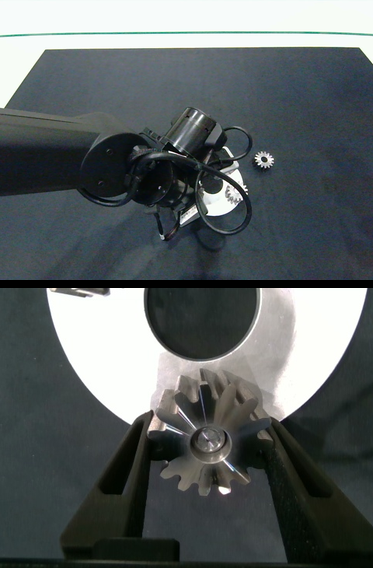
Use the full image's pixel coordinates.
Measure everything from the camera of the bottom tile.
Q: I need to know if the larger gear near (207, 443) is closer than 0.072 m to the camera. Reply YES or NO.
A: NO
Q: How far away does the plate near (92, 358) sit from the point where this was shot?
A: approx. 0.127 m
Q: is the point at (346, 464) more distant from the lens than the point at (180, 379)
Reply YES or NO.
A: YES
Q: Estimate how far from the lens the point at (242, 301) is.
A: approx. 0.116 m
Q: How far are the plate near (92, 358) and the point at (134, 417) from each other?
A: approx. 0.036 m
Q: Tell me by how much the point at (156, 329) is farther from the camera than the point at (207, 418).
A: approx. 0.021 m
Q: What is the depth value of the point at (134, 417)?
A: approx. 0.136 m
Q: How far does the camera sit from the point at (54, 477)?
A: approx. 0.162 m
